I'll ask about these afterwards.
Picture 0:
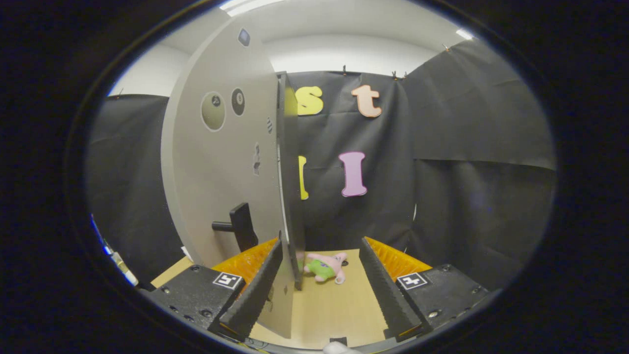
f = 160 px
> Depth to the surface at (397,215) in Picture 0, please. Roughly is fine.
1.02 m.
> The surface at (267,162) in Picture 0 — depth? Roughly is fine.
0.40 m.
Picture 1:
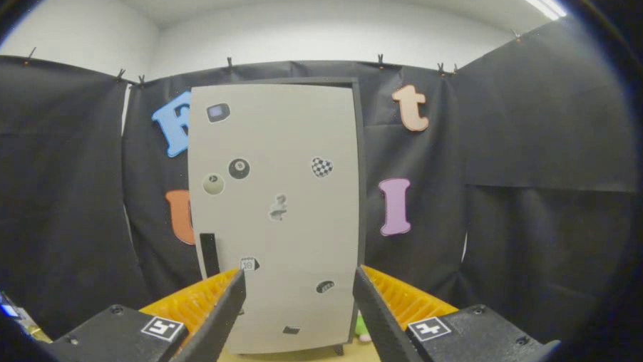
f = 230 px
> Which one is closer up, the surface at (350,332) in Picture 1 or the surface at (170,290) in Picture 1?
The surface at (350,332) in Picture 1.
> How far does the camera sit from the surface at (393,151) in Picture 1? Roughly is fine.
1.14 m.
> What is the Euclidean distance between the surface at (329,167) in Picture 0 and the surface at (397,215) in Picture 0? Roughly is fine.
0.63 m.
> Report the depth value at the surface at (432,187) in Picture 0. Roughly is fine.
0.82 m.
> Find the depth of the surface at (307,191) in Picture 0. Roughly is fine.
1.05 m.
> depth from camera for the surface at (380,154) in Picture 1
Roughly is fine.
1.14 m.
